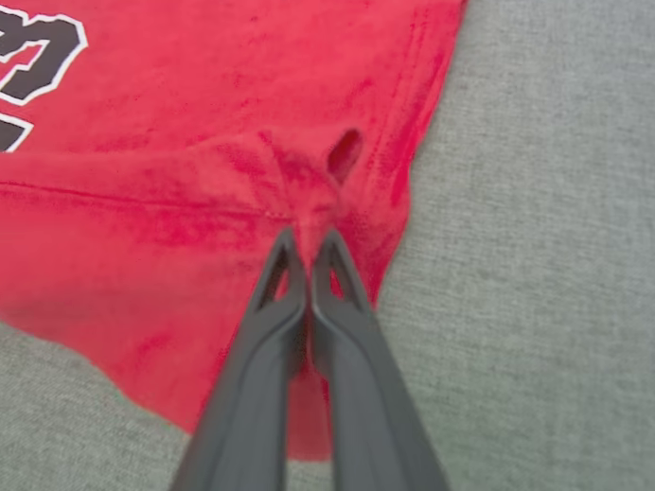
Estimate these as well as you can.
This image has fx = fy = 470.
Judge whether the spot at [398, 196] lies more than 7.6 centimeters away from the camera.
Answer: yes
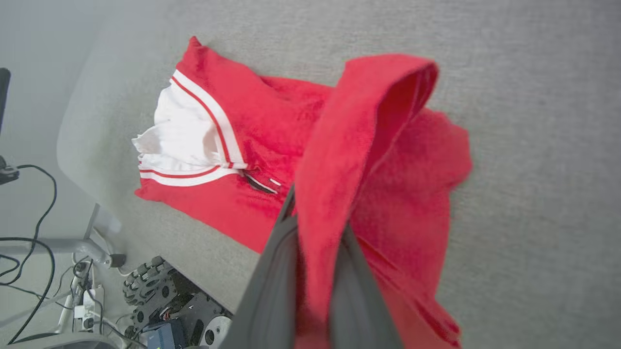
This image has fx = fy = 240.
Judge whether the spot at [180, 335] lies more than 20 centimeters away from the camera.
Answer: yes
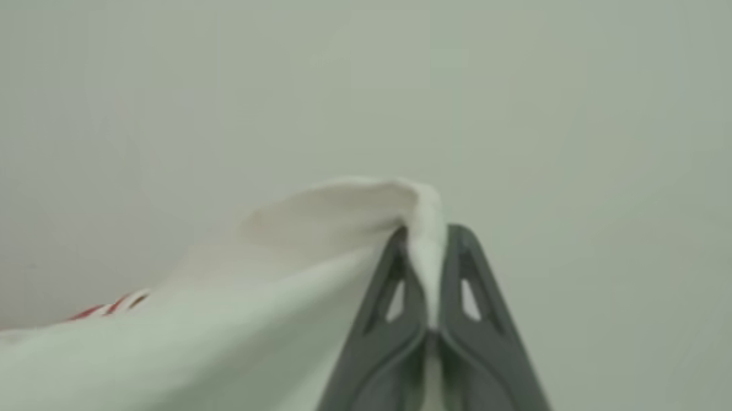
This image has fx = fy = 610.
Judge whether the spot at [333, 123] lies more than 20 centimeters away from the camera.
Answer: yes
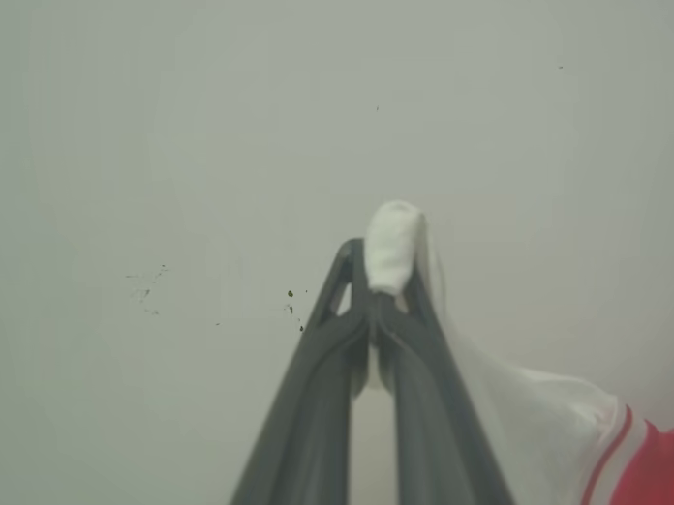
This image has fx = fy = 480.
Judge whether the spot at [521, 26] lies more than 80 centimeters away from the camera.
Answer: no
